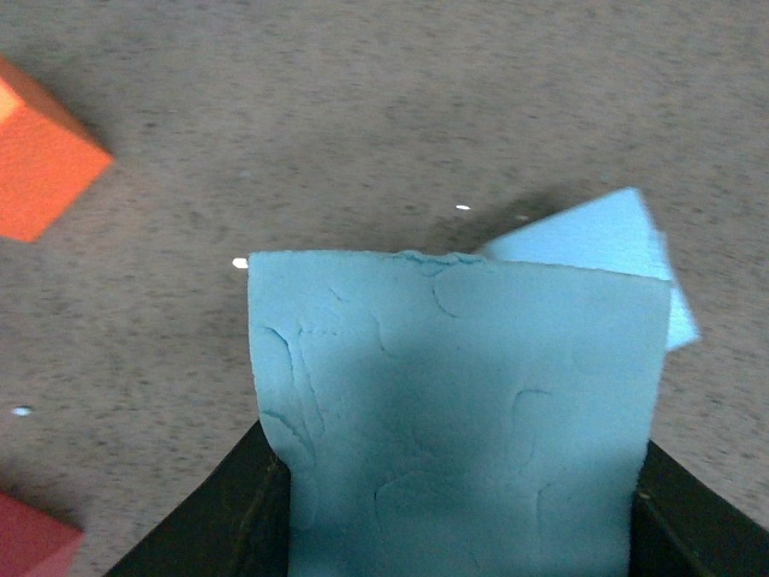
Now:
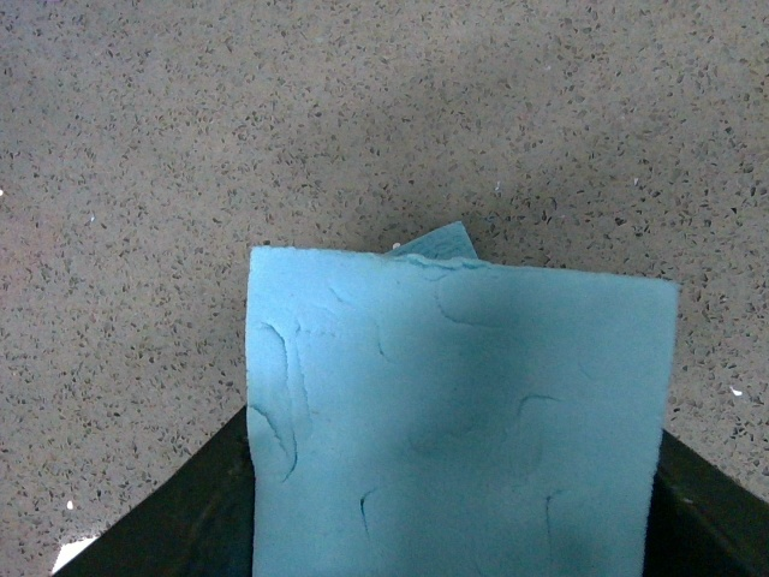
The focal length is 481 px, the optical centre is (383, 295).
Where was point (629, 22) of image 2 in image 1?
[711, 63]
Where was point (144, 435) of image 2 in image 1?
hidden
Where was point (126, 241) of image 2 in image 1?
[282, 199]
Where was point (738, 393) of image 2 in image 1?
out of view
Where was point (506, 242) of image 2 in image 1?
hidden
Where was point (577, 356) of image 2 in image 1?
moved
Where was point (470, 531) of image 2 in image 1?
moved
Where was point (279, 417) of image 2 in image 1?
moved
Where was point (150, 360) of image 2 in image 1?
hidden
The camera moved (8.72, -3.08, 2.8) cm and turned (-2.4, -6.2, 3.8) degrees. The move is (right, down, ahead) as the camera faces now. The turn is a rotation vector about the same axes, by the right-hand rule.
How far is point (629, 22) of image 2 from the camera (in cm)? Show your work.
Same point in image 1: (711, 63)
Lens distortion: small
Without the rotation = (711, 63) rotated by (2.4, 6.2, -3.8) degrees = (784, -9)
Shift in x = 784 - 629 = 155 px
Pixels from centre = 784 - 383 = 401 px
Depth = (focal length × move right - pixels from centre × move ahead) / shift = (481 × 8.72 - 401 × 2.8) / 155 = (4194.32 - 1122.8) / 155 = 3071.52 / 155 = 19.8 cm
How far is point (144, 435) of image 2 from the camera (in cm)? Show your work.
Same point in image 1: hidden, so can't triangulate
Estimated depth ≈ 20.5 cm
